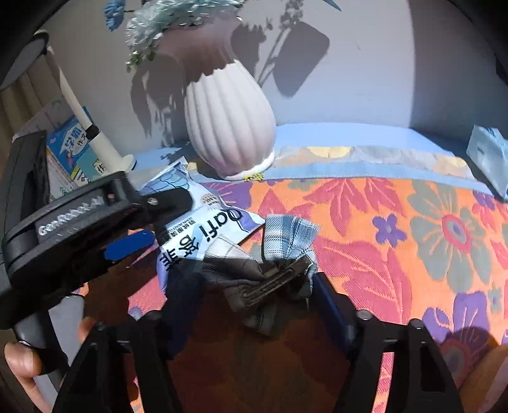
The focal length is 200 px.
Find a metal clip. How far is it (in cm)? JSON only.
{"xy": [253, 296], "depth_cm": 10.6}
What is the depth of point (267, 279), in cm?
11.2
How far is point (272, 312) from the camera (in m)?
0.114
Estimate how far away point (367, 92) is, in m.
0.195
